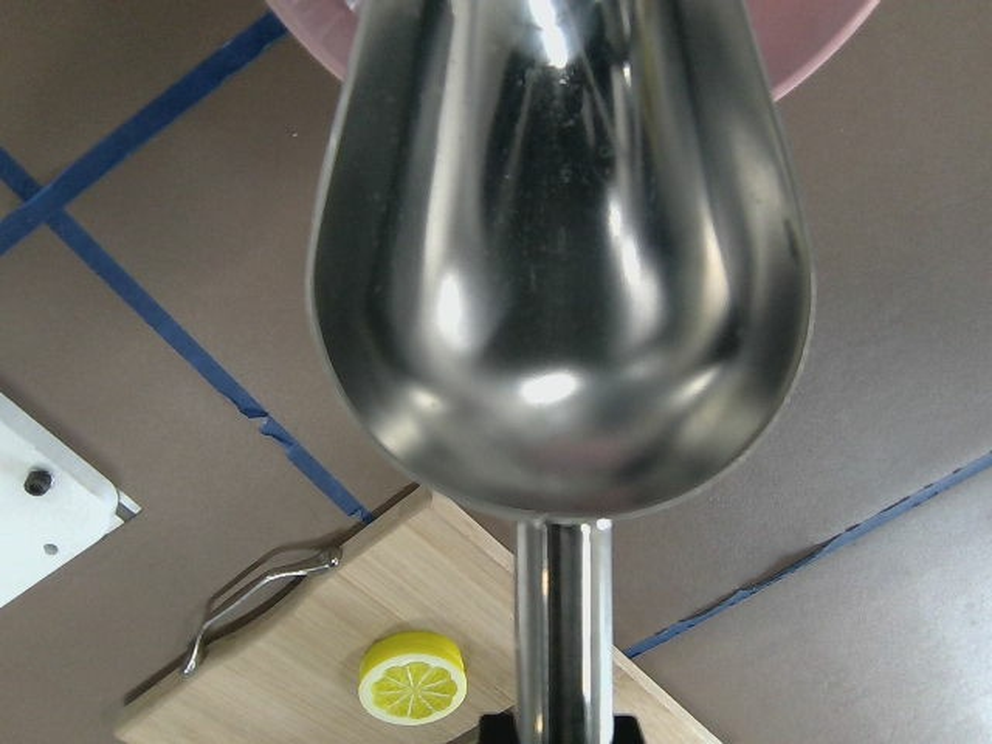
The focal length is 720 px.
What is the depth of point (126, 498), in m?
0.354
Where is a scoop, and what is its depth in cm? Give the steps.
Position in the image: (563, 278)
Endpoints: (334, 372), (795, 372)
Span in pixels = 795 − 334 = 461 px
True span ≈ 9.1 cm
Distance from the camera = focal length × true span / span in pixels = 720 × 9.1 / 461 = 14.2 cm
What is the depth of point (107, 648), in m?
0.397
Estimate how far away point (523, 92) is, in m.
0.136
